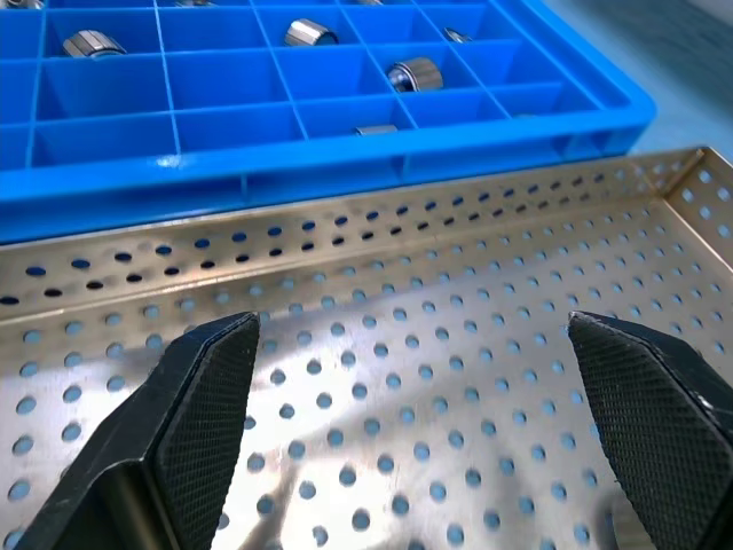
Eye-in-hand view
Comparing the point at (182, 487) and the point at (237, 418), the smaller distance from the camera belongs to the point at (182, 487).
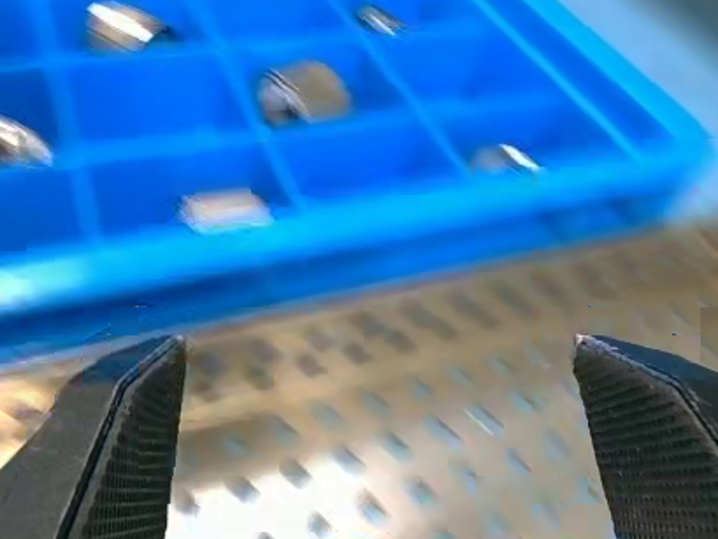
Comparing the point at (39, 474) and the point at (487, 346), the smaller distance from the camera belongs to the point at (39, 474).
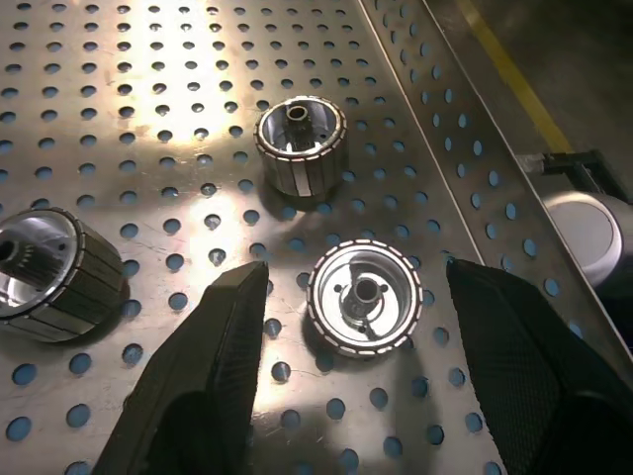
Comparing the point at (128, 153) and the point at (11, 367), the smaller distance from the camera belongs to the point at (11, 367).
